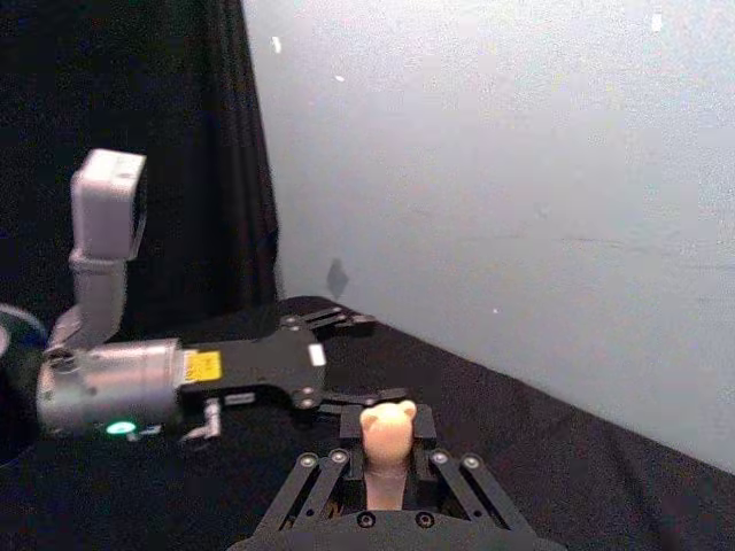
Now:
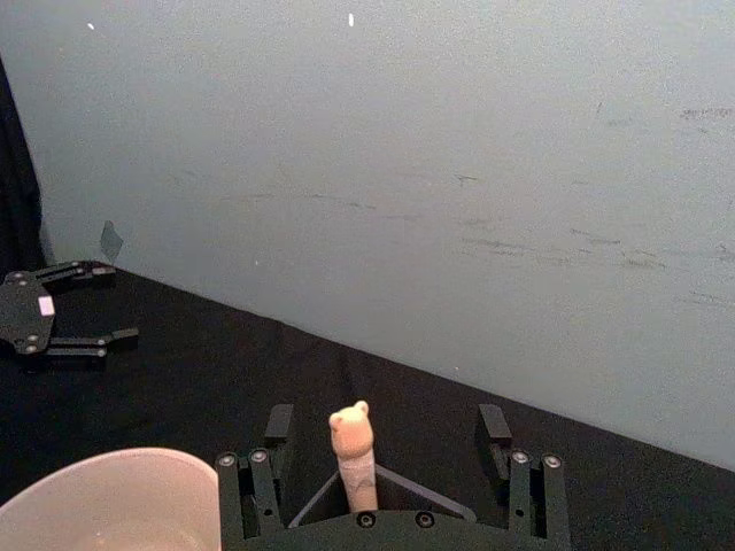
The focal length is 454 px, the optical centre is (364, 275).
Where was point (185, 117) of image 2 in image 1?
[425, 155]
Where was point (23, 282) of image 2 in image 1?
[295, 328]
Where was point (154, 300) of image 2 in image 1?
[378, 340]
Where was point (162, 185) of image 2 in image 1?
[394, 224]
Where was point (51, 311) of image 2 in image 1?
[321, 362]
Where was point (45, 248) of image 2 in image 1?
[278, 283]
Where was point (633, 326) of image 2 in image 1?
out of view
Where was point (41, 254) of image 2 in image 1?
[276, 289]
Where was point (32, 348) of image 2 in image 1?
[308, 402]
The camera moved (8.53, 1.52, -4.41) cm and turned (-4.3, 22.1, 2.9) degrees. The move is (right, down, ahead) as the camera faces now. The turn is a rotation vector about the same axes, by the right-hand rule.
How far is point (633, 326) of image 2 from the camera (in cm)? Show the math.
Match in image 1: out of view, so can't triangulate
Estimated depth ≈ 39.6 cm
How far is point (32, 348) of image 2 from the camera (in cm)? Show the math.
Match in image 1: (308, 402)
Lens distortion: small
With the camera's turn undone = (308, 402) rotated by (4.3, -22.1, -2.9) degrees = (121, 387)
Disparity in x = 121 - 32 = 89 px
Pixels from centre = 121 - 364 = -243 px
Depth = (focal length · move right - pixels from centre · move ahead) / disparity = (454 · 8.53 - (-243) · (-4.41)) / 89 = (3872.62 - 1071.63) / 89 = 2800.99 / 89 = 31.5 cm
